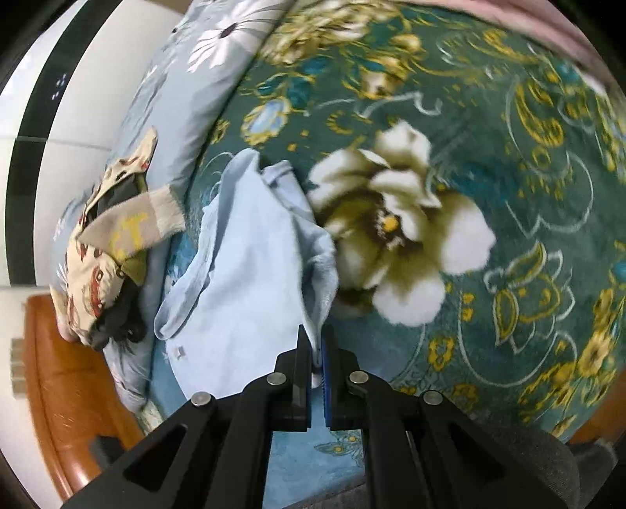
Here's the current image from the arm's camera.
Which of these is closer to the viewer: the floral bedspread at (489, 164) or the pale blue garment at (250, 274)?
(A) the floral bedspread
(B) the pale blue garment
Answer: A
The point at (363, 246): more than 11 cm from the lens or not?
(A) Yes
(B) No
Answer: A
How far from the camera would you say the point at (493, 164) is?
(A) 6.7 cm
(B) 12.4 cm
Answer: B
